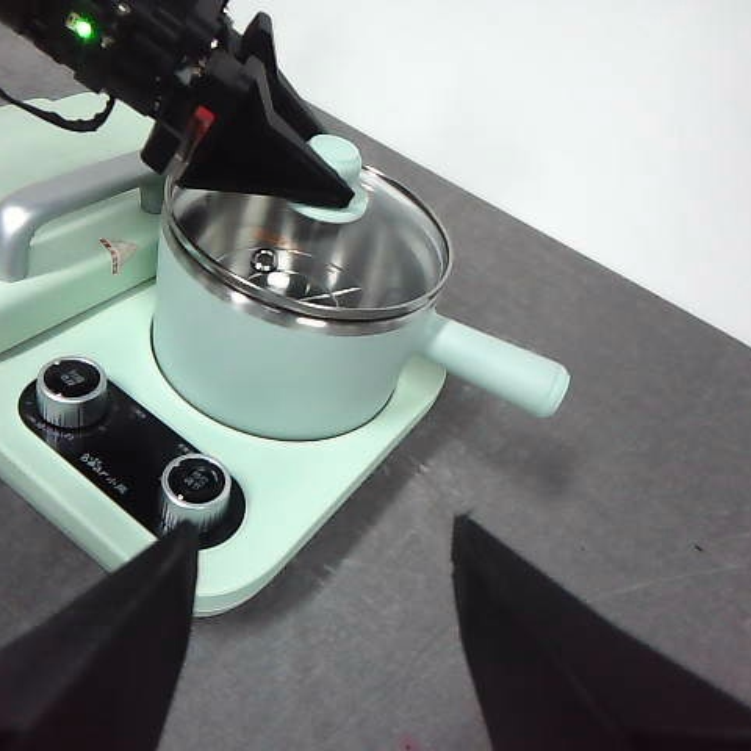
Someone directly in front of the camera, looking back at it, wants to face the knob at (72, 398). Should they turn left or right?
right

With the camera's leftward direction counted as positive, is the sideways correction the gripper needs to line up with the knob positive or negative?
positive

